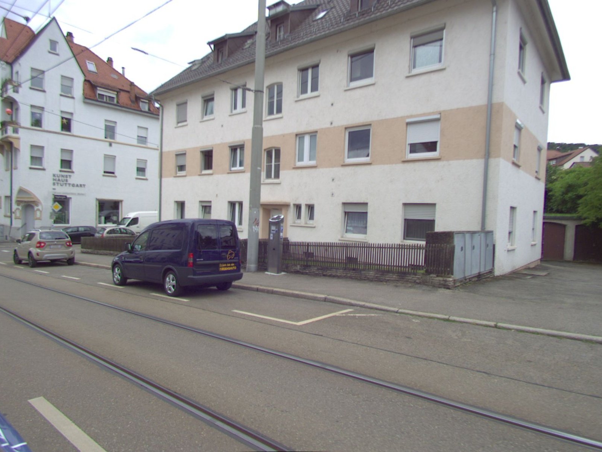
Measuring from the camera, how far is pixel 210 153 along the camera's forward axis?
72.7ft

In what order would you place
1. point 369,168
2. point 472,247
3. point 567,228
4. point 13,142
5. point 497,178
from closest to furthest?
point 472,247
point 497,178
point 369,168
point 567,228
point 13,142

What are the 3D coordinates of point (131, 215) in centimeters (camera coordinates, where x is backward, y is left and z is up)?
(-3382, 1561, 96)

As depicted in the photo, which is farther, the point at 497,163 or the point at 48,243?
the point at 48,243

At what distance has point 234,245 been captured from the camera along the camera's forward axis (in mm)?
9047

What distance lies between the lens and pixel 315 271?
1091 cm

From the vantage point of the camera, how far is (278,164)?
56.7 feet

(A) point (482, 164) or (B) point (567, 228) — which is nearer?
(A) point (482, 164)

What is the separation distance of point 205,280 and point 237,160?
11.8 metres

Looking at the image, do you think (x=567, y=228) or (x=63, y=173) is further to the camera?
(x=63, y=173)

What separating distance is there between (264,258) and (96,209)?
88.2 feet

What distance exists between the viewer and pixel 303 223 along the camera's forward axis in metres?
16.2

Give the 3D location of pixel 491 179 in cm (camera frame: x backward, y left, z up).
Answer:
(-1163, -578, 138)

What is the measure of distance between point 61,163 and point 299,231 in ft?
89.2

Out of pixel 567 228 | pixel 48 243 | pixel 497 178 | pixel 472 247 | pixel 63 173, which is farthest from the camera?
pixel 63 173

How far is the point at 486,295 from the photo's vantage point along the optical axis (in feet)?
26.3

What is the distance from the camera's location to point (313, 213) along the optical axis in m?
16.6

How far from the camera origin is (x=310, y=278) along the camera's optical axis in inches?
412

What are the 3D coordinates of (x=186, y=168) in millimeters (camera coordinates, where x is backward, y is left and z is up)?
(-21706, 6690, 3233)

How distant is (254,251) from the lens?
11.9 meters

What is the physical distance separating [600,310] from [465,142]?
22.4ft

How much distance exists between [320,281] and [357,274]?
3.23ft

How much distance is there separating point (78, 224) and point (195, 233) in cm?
3068
